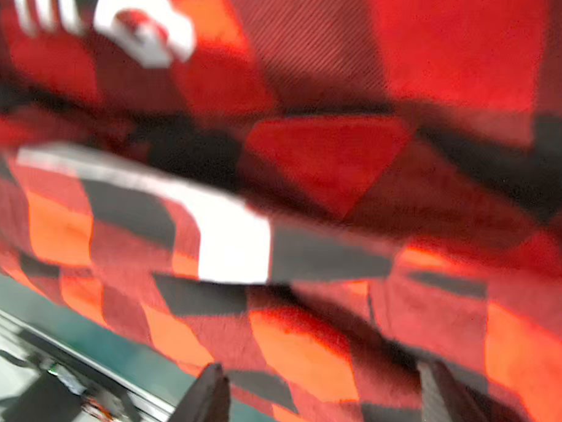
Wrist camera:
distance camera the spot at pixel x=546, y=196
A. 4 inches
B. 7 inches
A

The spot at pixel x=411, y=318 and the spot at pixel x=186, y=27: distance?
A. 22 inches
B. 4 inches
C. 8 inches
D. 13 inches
B

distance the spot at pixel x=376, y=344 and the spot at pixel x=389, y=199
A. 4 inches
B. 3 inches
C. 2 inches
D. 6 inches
B

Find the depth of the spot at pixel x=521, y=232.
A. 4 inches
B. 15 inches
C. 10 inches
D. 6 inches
A

